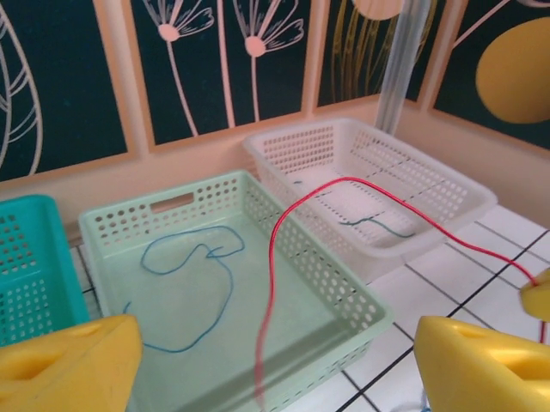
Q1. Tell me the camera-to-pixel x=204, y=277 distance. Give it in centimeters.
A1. 47.4 cm

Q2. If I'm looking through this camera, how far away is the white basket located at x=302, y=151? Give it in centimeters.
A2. 68.0 cm

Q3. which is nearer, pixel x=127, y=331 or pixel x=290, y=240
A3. pixel x=127, y=331

